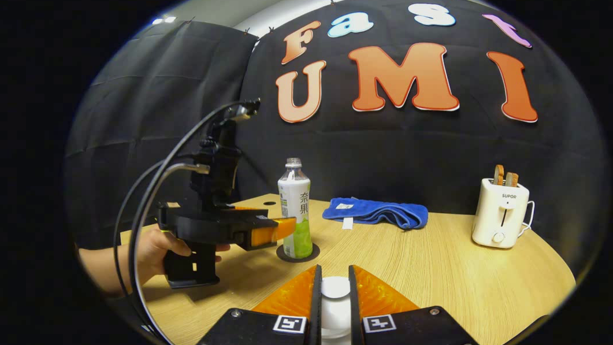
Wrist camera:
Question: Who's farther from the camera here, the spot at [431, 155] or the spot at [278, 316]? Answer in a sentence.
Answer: Of the two, the spot at [431, 155] and the spot at [278, 316], the farther is the spot at [431, 155].

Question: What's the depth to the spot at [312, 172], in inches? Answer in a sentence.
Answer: Measured from the camera, the spot at [312, 172] is 29.5 inches away.

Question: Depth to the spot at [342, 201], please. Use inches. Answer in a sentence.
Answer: Judging by eye, the spot at [342, 201] is 25.9 inches from the camera.

